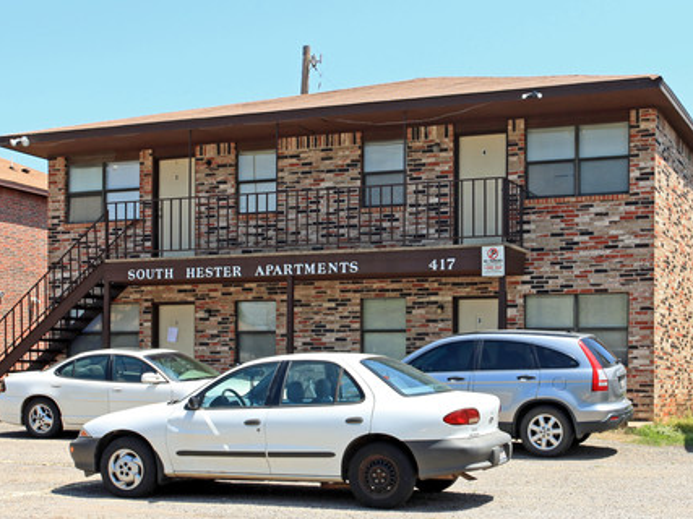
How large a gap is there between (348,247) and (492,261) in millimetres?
3673

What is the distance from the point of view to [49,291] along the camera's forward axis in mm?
26559

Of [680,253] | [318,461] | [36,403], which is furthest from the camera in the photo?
[680,253]

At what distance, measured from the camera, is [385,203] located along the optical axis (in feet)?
67.8

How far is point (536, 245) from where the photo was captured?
19.3 meters

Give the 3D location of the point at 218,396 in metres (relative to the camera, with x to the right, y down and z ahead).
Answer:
(-1.21, 1.30, 10.54)

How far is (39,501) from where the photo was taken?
34.0 ft

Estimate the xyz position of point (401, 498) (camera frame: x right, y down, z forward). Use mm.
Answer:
(486, 2105, 9748)

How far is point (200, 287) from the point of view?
72.6ft

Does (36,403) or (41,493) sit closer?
(41,493)

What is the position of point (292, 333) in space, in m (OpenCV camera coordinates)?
(-0.95, 1.31, 19.74)

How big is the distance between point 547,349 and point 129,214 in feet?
37.8

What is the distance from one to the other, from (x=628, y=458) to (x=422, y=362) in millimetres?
2895

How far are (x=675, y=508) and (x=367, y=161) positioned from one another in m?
12.2

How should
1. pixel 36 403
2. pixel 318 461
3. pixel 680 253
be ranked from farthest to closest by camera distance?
pixel 680 253
pixel 36 403
pixel 318 461

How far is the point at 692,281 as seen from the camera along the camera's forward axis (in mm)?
21599

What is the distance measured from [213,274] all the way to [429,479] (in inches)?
413

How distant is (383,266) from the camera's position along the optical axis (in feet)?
61.6

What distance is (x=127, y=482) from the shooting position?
10.6 meters

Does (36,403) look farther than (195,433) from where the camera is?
Yes

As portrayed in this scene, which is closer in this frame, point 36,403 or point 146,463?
point 146,463

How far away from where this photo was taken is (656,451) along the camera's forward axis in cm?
1452

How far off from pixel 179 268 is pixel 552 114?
24.0 feet
